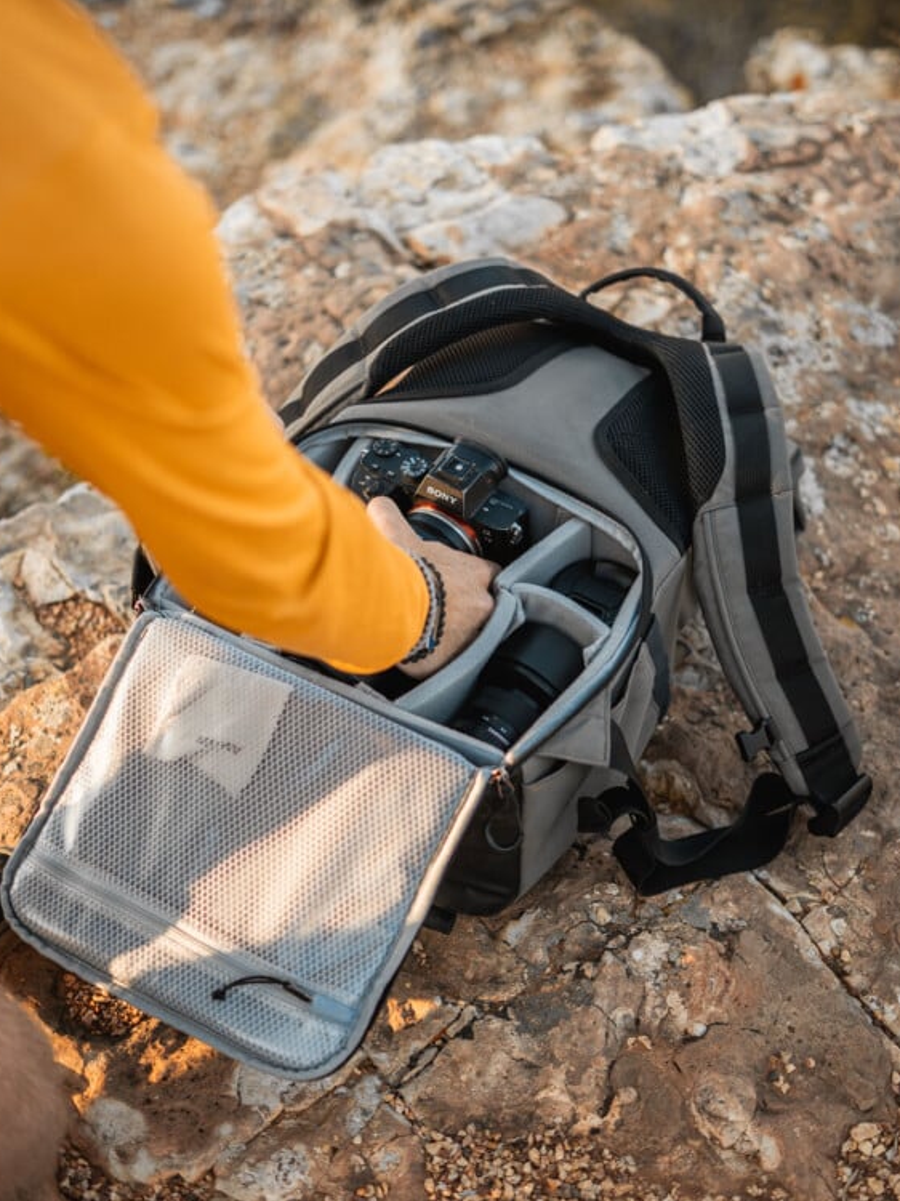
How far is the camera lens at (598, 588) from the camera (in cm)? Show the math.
Opposite edges: (555, 575), (617, 615)
True span ≈ 13.9 cm
Apparent span = √((617 − 555)² + (615 − 575)²) = 74 px
Focal length ≈ 1150 px
Distance from the camera = focal length × true span ÷ apparent span = 1150 × 13.9 ÷ 74 = 216.0 cm
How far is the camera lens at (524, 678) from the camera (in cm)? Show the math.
Opposite edges: (565, 633), (470, 736)
True span ≈ 24.0 cm
Apparent span = √((565 − 470)² + (736 − 633)²) = 140 px
Distance from the camera = focal length × true span ÷ apparent span = 1150 × 24.0 ÷ 140 = 197.1 cm
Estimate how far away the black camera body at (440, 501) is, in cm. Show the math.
Opposite edges: (355, 465), (530, 525)
True span ≈ 35.1 cm
Apparent span = √((530 − 355)² + (525 − 465)²) = 185 px
Distance from the camera = focal length × true span ÷ apparent span = 1150 × 35.1 ÷ 185 = 218.2 cm
